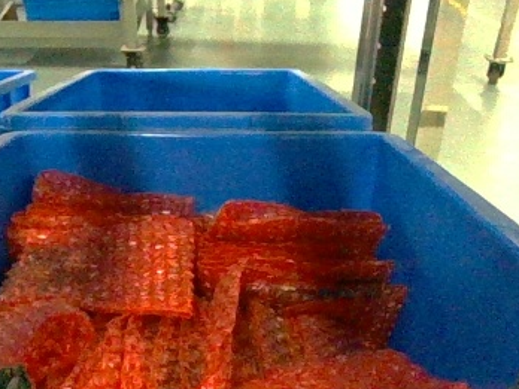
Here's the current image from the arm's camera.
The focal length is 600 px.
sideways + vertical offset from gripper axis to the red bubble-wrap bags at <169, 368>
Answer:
left: 36 mm, down: 160 mm
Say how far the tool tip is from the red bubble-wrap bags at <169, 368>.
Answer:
245 mm
